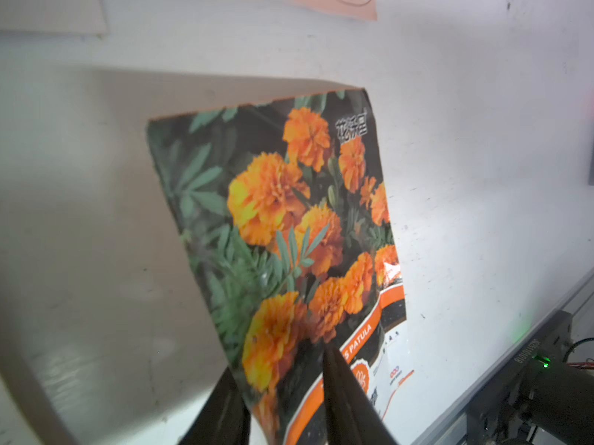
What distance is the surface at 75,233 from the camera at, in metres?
about 0.075m
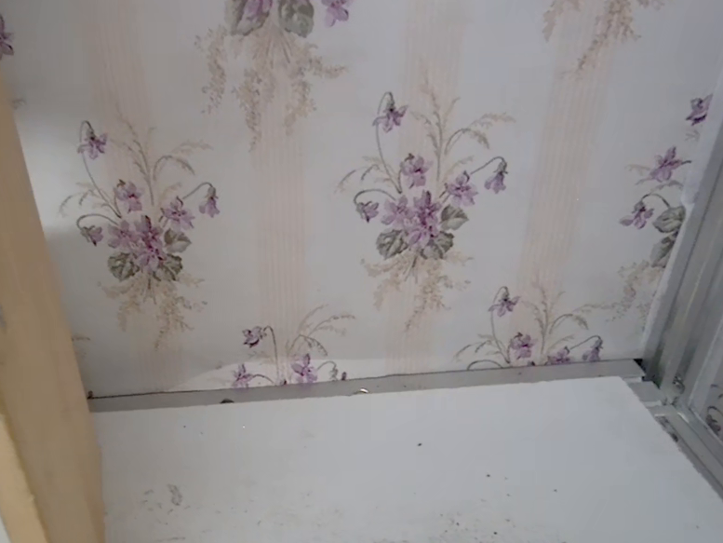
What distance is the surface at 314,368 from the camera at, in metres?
about 0.563m
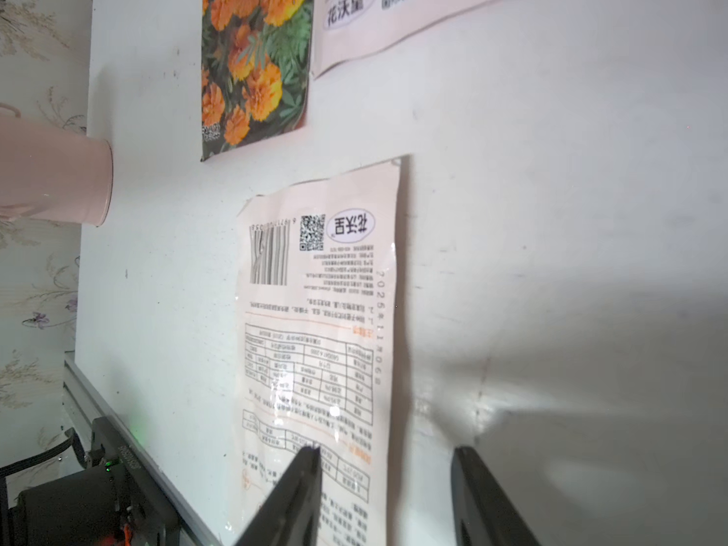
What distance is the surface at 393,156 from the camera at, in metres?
about 0.127m
